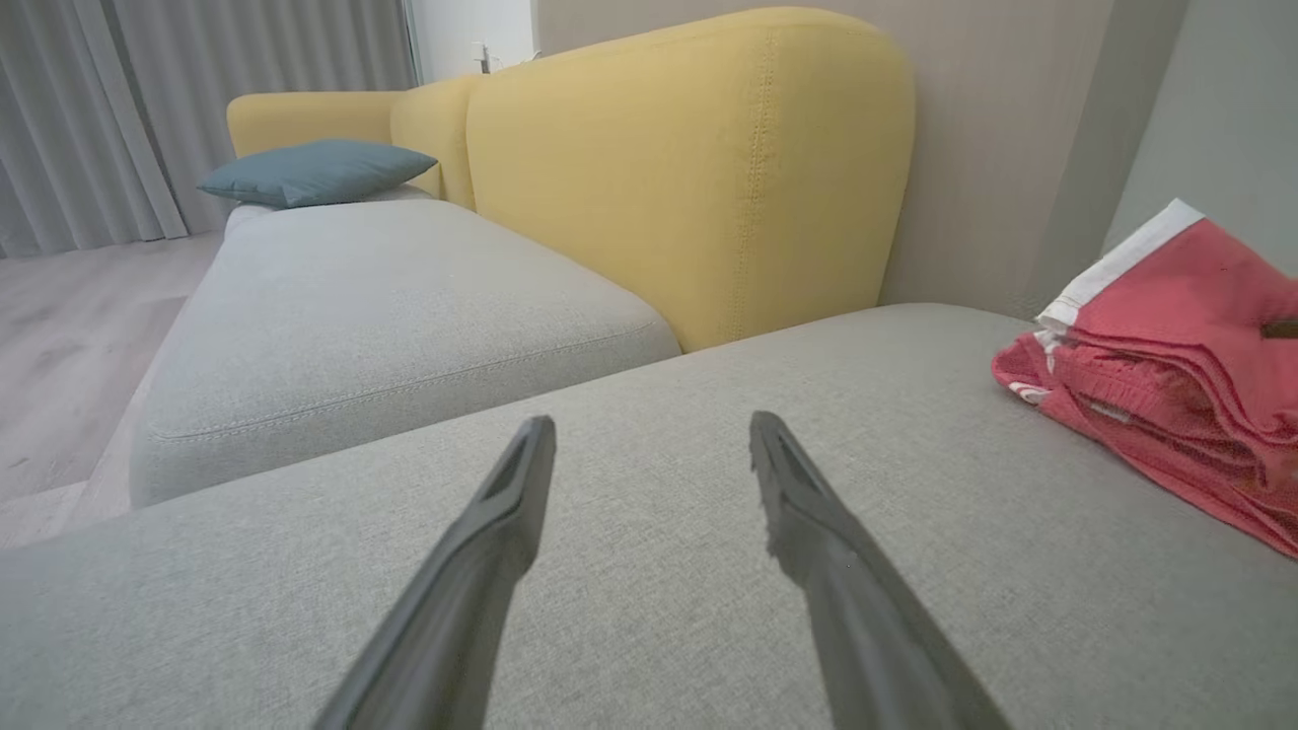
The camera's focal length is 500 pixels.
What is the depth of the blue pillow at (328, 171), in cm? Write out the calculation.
Physical size ≈ 66.6 cm
Edges: (199, 185), (436, 160)
Size in the image = sqrt((436 - 199)^2 + (185 - 160)^2) = 238 px
Depth = focal length * physical size / size in the image = 500 * 66.6 / 238 = 139.9 cm
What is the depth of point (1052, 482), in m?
0.26
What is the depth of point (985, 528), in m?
0.23
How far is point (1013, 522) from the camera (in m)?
0.23
